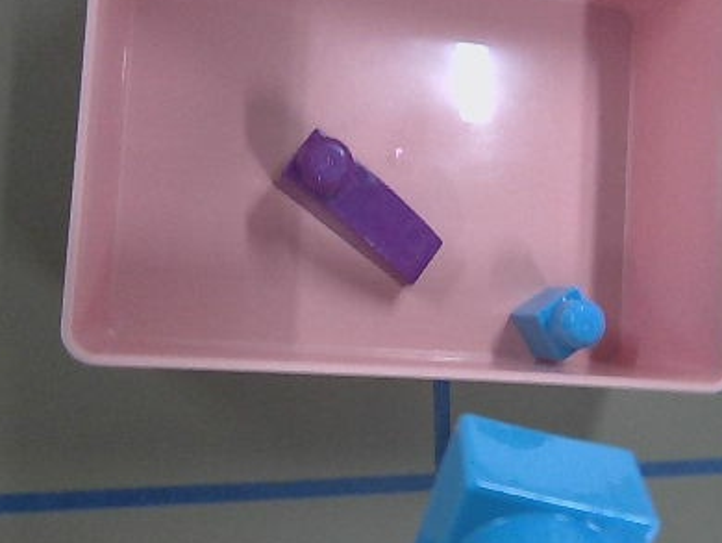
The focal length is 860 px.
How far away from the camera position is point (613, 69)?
0.539m

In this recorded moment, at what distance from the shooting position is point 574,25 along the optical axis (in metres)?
0.535

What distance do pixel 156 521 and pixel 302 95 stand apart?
0.247 metres

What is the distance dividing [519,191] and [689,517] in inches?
9.13

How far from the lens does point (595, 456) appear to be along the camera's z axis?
0.207 metres

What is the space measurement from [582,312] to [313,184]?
15.9 centimetres

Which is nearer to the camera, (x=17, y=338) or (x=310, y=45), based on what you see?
(x=17, y=338)

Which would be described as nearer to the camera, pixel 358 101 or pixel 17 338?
pixel 17 338

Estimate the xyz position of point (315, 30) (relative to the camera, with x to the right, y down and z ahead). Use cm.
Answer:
(-2.6, -13.8, 49.9)

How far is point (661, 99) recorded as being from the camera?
0.511m

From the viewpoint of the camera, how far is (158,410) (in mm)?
466

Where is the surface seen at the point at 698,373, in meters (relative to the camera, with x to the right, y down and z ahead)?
(0.180, 0.054, 0.448)

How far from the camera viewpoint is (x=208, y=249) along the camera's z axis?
0.479 m

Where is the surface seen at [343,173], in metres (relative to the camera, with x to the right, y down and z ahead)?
(-0.009, -0.050, 0.442)

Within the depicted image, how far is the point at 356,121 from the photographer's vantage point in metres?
0.501

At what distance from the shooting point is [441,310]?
50.4cm

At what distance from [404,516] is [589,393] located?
13.6cm

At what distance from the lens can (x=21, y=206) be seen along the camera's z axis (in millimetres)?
461

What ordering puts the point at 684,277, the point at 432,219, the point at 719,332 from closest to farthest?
the point at 719,332 < the point at 684,277 < the point at 432,219

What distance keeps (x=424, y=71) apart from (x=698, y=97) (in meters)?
0.157

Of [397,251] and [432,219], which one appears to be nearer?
[397,251]

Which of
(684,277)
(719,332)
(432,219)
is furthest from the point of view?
(432,219)

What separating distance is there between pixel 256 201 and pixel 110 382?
0.125 m
